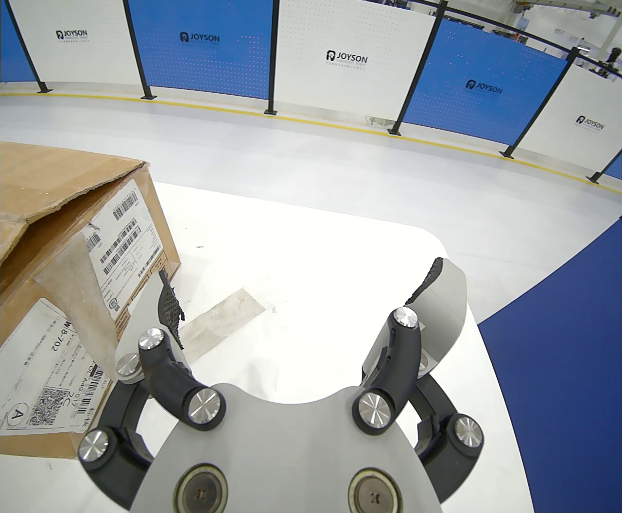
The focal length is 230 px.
What's the distance to the surface at (x=252, y=51) from the camera position, in metres? Just the number.
Answer: 2.19
Is the surface at (x=382, y=111) farther from the camera than the surface at (x=164, y=165)? Yes or no?
Answer: Yes
Give me the range from the camera to the surface at (x=51, y=88). Measure in metres. Just the number.
Answer: 2.49
I want to know how far the surface at (x=443, y=162) is from the camera. Measure in metres. Just the number.
Answer: 2.34
1.2 meters — is the surface at (x=423, y=174) closer than that to the camera? Yes or no?
Answer: No
